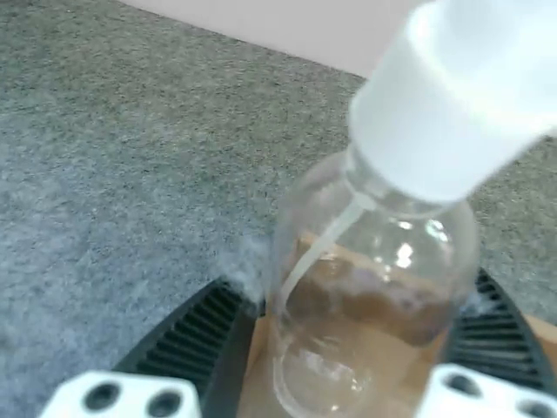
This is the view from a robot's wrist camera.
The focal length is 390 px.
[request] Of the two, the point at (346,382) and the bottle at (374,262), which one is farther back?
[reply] the point at (346,382)
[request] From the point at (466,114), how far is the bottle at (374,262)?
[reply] 4.6 centimeters
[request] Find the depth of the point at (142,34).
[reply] 30.8 centimeters
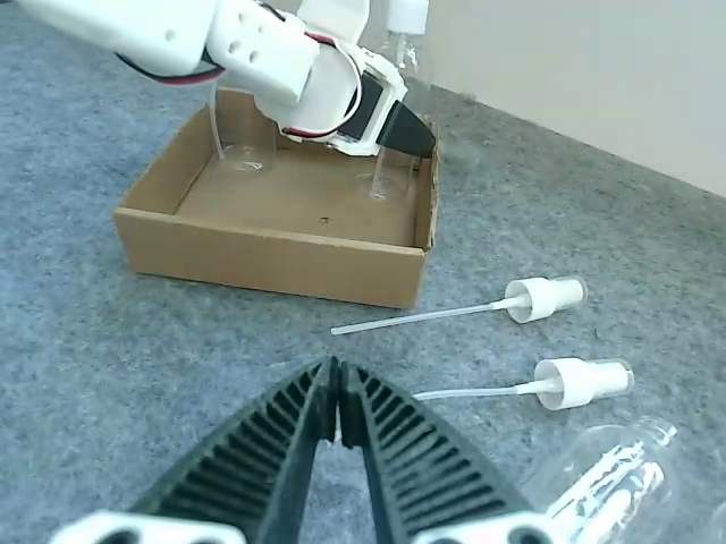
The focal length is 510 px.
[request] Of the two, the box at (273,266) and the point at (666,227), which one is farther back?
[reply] the point at (666,227)
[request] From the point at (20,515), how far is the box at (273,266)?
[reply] 13.9 centimeters
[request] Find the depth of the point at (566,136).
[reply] 44.1 centimeters
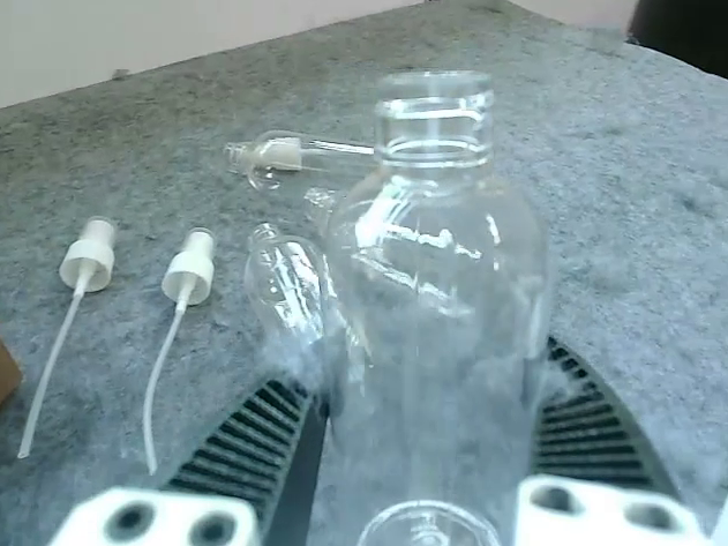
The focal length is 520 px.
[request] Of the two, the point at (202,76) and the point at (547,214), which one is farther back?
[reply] the point at (202,76)
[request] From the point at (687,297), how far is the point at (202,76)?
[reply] 40.0 centimeters
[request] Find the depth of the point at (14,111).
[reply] 39.2 centimeters
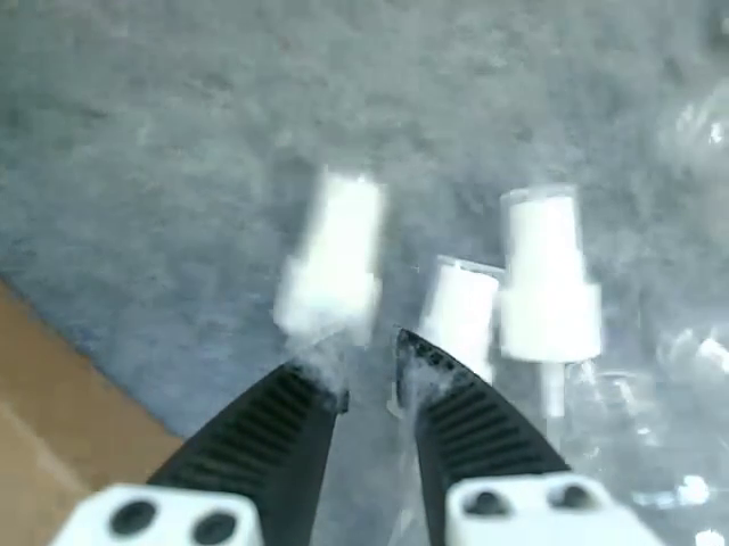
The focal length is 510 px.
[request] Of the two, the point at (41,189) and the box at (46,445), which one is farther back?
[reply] the point at (41,189)
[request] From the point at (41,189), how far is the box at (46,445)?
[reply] 6.4 centimeters
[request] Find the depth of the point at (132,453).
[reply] 12.8 centimeters
